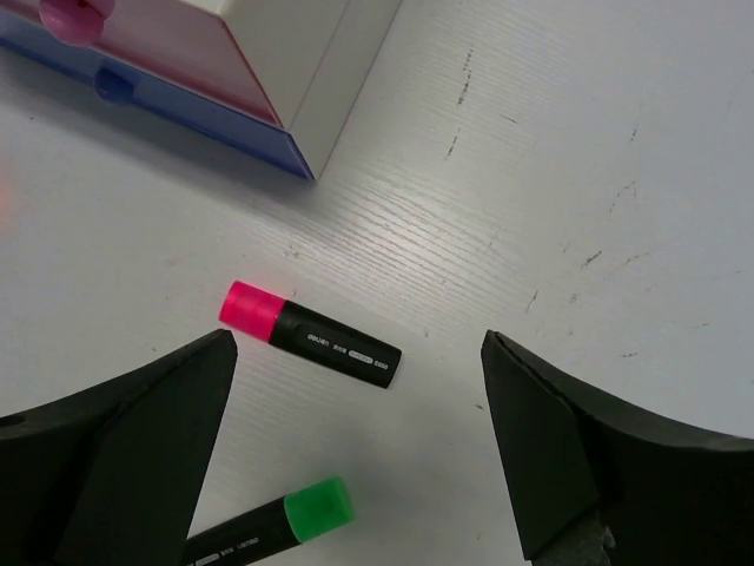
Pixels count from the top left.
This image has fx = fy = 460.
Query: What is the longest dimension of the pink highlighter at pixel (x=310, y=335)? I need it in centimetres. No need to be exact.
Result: approx. 11 cm
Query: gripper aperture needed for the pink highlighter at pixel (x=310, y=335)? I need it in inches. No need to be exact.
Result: approx. 1 in
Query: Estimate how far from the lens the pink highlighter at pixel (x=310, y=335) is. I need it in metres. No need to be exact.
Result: approx. 0.26 m
